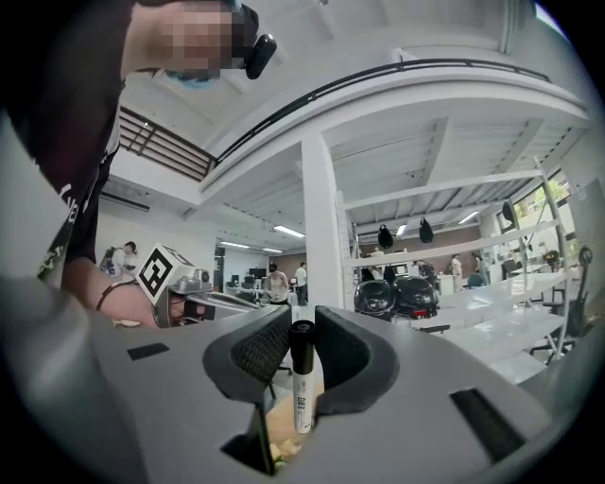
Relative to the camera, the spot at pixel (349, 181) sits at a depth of 2.43 m.
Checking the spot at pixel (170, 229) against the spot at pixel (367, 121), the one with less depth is the spot at pixel (367, 121).
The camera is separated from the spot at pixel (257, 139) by 1.59 m.
